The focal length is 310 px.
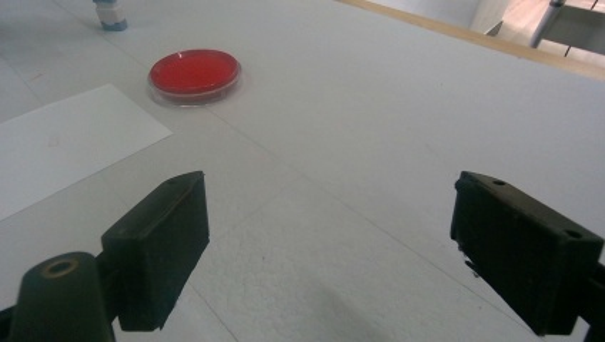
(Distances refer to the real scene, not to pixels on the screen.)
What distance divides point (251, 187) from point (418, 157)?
11.7 centimetres

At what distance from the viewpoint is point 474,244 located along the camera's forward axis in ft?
0.283

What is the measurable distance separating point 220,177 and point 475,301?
156 millimetres

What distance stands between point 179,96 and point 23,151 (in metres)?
0.110

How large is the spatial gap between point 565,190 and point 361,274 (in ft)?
0.501

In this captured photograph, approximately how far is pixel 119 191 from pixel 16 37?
0.301 m

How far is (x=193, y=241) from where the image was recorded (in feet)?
0.277

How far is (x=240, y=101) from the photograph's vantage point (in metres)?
0.262

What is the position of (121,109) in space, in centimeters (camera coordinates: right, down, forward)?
(-14.6, -5.0, 25.1)

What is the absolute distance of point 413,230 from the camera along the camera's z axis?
0.571 feet

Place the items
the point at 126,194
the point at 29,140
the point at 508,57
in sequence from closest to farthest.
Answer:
the point at 126,194
the point at 29,140
the point at 508,57

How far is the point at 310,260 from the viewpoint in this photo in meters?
0.160

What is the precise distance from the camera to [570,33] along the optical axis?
1.277m

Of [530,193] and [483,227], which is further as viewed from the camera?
[530,193]

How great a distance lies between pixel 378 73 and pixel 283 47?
0.109 metres

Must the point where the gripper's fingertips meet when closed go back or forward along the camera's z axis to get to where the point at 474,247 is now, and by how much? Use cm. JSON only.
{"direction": "back", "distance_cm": 2.6}

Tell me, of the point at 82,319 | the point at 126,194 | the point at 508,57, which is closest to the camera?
the point at 82,319

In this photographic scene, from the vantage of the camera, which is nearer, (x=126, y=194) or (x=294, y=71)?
(x=126, y=194)

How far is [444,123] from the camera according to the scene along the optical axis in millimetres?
246

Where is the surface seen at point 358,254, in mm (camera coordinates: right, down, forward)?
(30, 44, 163)

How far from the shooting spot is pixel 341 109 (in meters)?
0.257

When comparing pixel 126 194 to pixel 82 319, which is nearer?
pixel 82 319

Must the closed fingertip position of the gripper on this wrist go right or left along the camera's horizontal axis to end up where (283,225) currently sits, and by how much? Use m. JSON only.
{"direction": "left", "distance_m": 0.019}

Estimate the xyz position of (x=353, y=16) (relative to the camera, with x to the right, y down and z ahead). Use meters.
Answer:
(0.067, -0.203, 0.406)

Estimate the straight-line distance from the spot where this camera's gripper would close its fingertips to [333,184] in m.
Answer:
0.086

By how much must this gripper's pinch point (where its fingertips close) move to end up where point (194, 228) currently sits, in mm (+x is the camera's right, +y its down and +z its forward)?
(-38, 10, -27)

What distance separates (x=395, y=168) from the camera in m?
0.209
